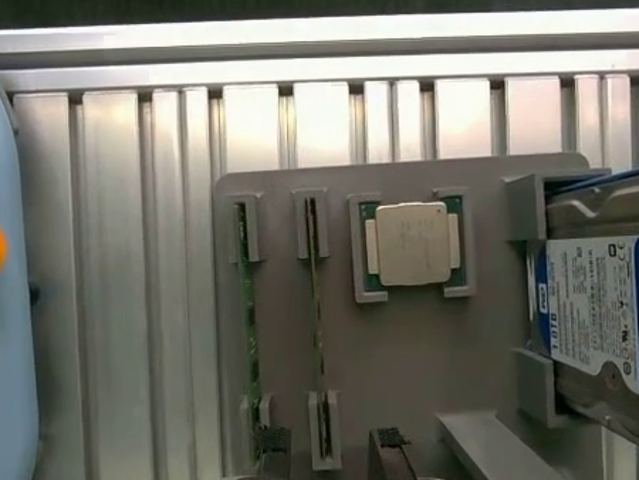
Estimate the camera's range to the ram at column 315, row 333. Report lengths in inches. Leave out the unit.
Answer:
12.0
The spot at column 236, row 455 and the upright hard drive at column 629, row 333: which of them is farther from the lens?
Answer:
spot at column 236, row 455
How much distance separates the camera from the spot at column 334, row 293? Report lengths in inches. Leave out the unit.
Answer:
12.1
Between the processor chip at column 412, row 244 and the grey holder at column 423, row 377, what's the distance? Report lengths in inches. Leave out the unit.
Answer:
3.0
is the camera less than 19in away from the processor chip at column 412, row 244
Yes or no?
Answer:
Yes.
nearer the camera? the grey holder at column 423, row 377 or the spot at column 46, row 22
Answer:
grey holder at column 423, row 377
